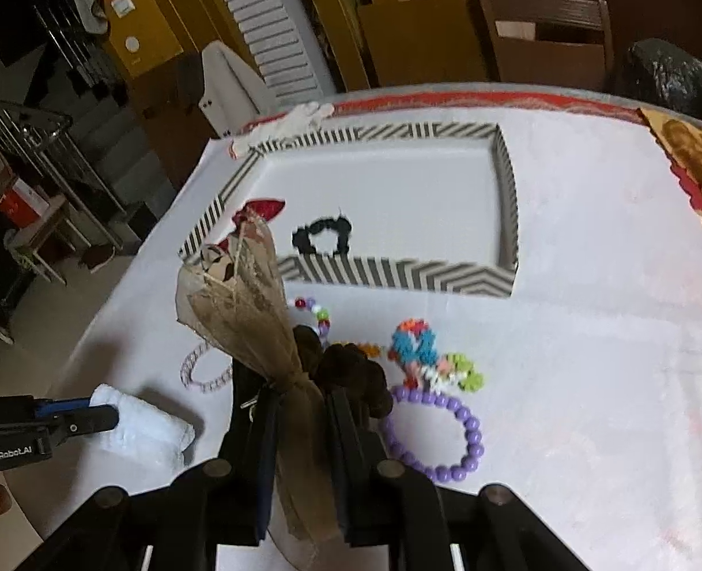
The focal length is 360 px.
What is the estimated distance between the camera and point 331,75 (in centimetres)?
116.5

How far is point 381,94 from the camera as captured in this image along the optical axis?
1.902 ft

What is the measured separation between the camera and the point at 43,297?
2050 mm

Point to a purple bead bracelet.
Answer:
(433,438)

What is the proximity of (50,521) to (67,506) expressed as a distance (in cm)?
3.8

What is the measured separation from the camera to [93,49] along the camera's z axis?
7.053 feet

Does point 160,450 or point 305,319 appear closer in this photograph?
point 160,450

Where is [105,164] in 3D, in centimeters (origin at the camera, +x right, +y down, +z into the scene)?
(-175.4, -94.3, 203.0)

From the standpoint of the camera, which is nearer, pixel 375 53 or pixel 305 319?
pixel 305 319

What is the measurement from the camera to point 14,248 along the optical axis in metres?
1.816

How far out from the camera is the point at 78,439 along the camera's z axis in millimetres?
261

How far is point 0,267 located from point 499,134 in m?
3.714

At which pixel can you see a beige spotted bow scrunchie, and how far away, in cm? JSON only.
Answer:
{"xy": [249, 307], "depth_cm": 11.0}

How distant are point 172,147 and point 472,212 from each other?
112.2 cm

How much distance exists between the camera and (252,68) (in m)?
0.940

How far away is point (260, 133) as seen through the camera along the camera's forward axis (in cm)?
56.7

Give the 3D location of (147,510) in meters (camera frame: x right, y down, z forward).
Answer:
(-0.043, 0.050, 0.056)

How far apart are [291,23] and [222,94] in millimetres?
330

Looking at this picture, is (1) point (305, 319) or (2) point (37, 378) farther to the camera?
(2) point (37, 378)
